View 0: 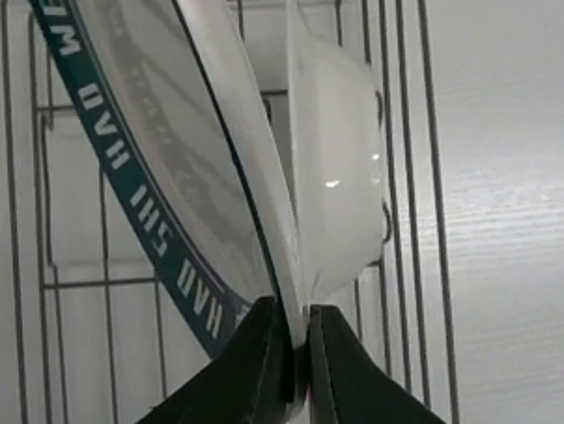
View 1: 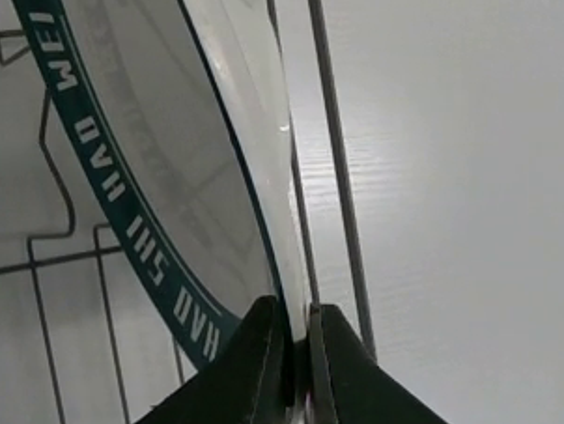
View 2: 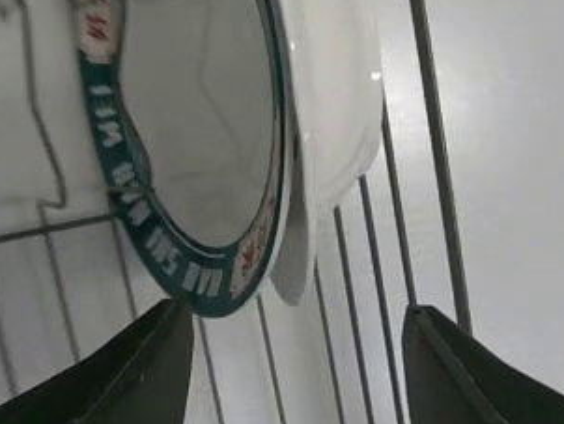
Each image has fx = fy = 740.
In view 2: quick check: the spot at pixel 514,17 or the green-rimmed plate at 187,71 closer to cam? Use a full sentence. In the comparison between the spot at pixel 514,17 and the green-rimmed plate at 187,71, the closer to the camera is the green-rimmed plate at 187,71.
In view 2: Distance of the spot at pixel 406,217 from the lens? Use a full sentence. The image puts the spot at pixel 406,217 at a depth of 39.8 centimeters.
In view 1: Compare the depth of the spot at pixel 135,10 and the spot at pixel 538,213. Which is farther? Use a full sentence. Between the spot at pixel 135,10 and the spot at pixel 538,213, the more distant from the lens is the spot at pixel 538,213.
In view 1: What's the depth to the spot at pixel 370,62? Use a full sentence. The image puts the spot at pixel 370,62 at a depth of 42.8 centimeters.
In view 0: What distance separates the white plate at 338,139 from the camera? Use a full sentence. Relative to the camera, the white plate at 338,139 sits at a depth of 32.4 centimeters.
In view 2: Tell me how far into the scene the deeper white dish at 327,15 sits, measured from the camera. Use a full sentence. The distance from the camera to the deeper white dish at 327,15 comes out to 21.4 centimeters.
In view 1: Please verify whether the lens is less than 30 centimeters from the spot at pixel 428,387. nope
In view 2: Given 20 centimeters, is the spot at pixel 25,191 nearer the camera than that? nope
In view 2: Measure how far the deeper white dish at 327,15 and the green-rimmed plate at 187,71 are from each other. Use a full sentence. Measured point to point, the deeper white dish at 327,15 and the green-rimmed plate at 187,71 are 8.3 centimeters apart.
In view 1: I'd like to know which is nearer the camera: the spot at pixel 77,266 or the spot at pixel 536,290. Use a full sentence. Of the spot at pixel 77,266 and the spot at pixel 536,290, the camera is closer to the spot at pixel 77,266.
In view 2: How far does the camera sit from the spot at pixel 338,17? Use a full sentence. The range from the camera to the spot at pixel 338,17 is 21.8 centimeters.
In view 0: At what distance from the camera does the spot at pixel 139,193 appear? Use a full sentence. The spot at pixel 139,193 appears at a camera distance of 22.6 centimeters.
